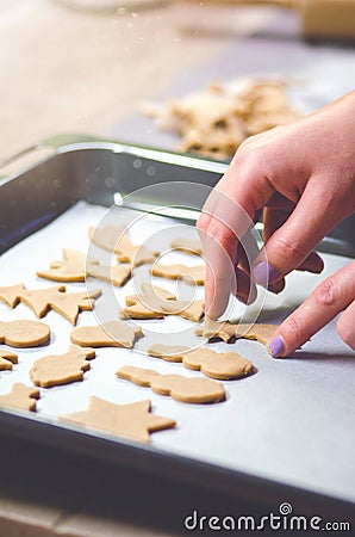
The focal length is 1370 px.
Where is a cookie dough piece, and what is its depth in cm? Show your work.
Pixel: (120, 419)
Endpoints: (61, 417), (174, 425)
Size in pixels = √((174 − 61)² + (425 − 417)²) = 113 px
Real size ≈ 6.5 cm
Depth = focal length × real size / size in pixels = 1370 × 6.5 / 113 = 78.8 cm
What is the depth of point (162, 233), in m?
1.023
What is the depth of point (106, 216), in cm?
104.6
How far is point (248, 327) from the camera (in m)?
0.893
